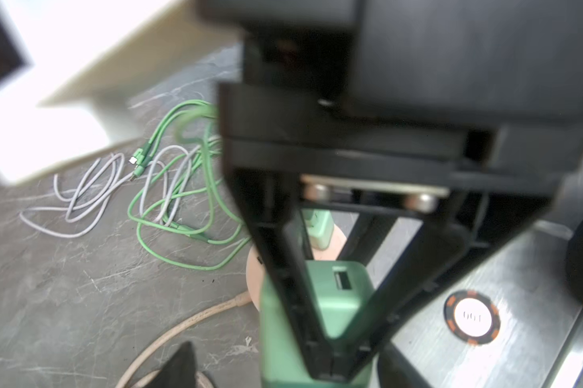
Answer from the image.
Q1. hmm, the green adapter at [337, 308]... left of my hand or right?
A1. right

